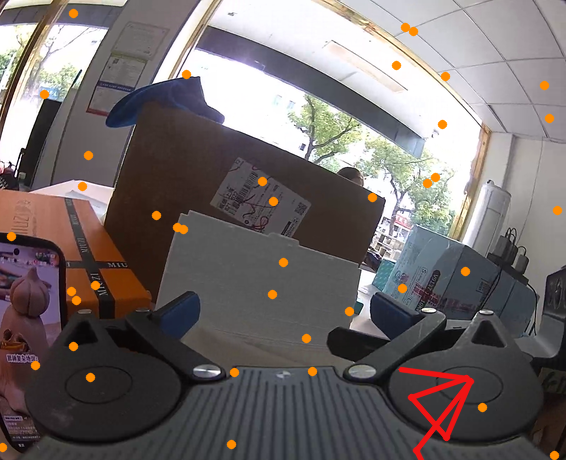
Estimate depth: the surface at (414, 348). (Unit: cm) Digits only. 7
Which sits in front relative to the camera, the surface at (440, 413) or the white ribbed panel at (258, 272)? surface at (440, 413)
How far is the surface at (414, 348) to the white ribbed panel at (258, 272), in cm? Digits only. 20
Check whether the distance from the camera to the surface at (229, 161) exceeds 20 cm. Yes
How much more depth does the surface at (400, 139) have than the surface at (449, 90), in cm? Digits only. 181
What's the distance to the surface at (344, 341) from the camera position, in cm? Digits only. 13
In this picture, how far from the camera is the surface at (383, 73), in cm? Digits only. 276
